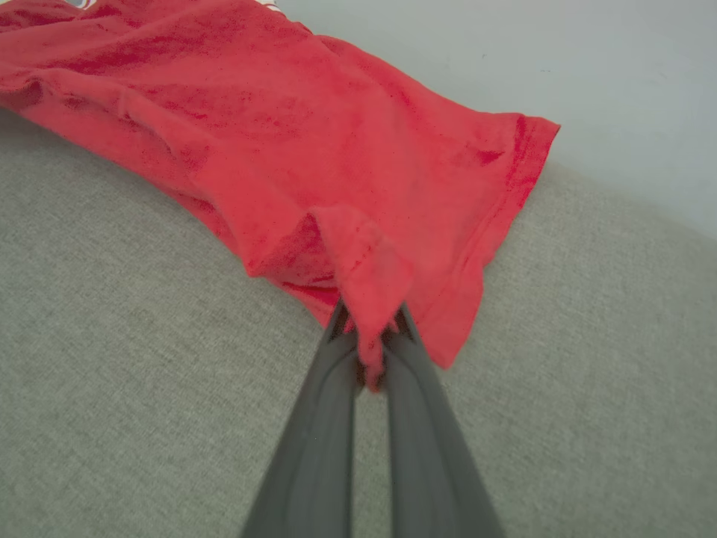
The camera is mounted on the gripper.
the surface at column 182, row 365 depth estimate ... 161 millimeters
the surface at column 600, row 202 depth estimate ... 270 millimeters
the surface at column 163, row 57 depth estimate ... 244 millimeters
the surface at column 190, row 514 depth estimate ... 136 millimeters
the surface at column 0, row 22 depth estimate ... 251 millimeters
